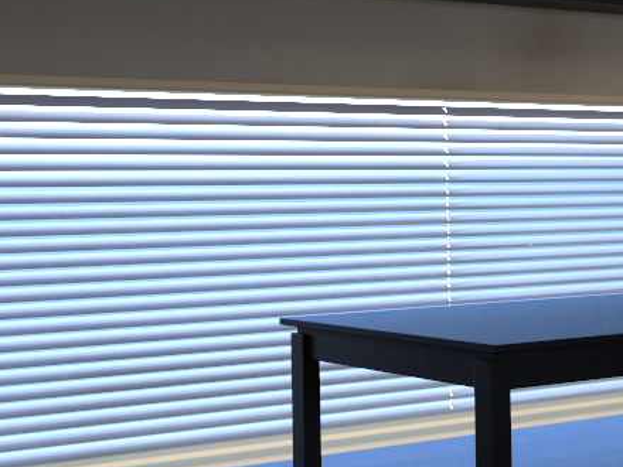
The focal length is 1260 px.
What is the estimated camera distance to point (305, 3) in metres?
4.82

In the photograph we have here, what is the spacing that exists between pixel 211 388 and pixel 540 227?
191cm

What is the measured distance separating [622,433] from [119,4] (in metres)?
2.64

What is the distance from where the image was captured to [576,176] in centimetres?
620

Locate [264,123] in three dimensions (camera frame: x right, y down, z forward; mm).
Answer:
(-194, -447, 5122)

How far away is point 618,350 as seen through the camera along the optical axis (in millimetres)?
3371

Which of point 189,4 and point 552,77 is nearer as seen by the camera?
point 189,4

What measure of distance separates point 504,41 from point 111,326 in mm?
2070

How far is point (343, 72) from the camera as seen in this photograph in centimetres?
492

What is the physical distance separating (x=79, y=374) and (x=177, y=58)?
123cm

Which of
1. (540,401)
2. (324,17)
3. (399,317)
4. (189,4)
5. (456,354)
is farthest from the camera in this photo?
(540,401)

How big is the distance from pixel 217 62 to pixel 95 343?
1.15 meters

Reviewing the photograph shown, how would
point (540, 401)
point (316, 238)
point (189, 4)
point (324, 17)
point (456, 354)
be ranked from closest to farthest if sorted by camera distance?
point (456, 354), point (189, 4), point (324, 17), point (316, 238), point (540, 401)

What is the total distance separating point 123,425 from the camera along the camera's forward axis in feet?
15.7

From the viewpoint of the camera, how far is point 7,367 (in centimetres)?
447

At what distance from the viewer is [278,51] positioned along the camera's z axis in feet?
15.6

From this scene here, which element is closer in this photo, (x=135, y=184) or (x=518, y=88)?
(x=135, y=184)

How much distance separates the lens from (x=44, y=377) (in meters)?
4.57

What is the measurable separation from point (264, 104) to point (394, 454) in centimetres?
149

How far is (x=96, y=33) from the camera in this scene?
4.29 meters

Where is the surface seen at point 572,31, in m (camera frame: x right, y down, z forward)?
(1.13, -0.88, 5.65)

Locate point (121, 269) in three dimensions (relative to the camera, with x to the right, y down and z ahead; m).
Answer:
(-0.73, 0.14, 4.78)

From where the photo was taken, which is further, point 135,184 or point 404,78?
point 404,78
